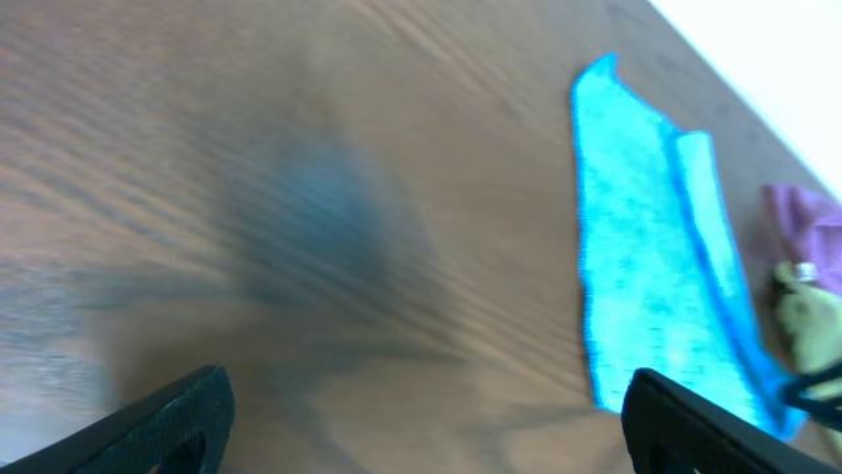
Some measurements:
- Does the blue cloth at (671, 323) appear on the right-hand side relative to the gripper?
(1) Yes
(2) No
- (1)
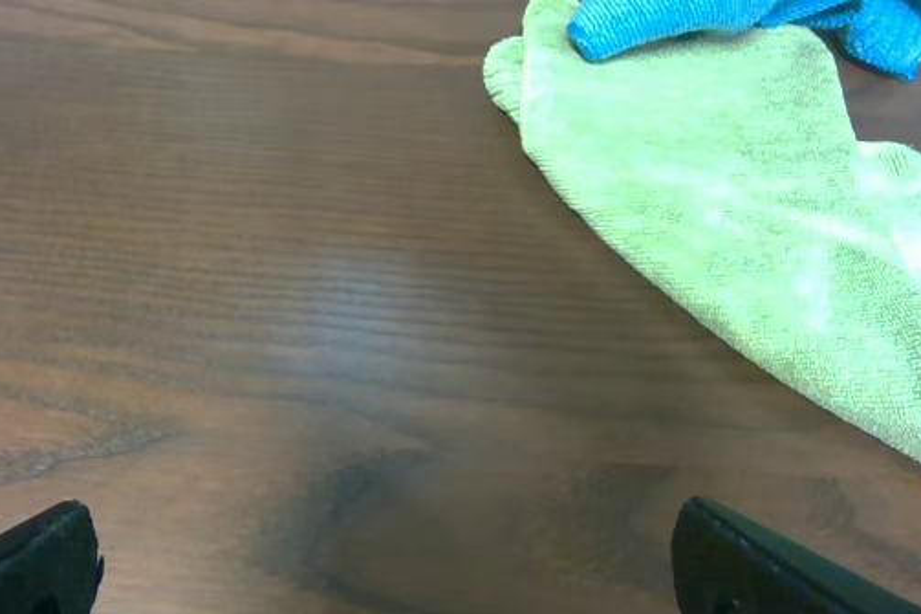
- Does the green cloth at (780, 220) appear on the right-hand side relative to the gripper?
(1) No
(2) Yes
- (2)
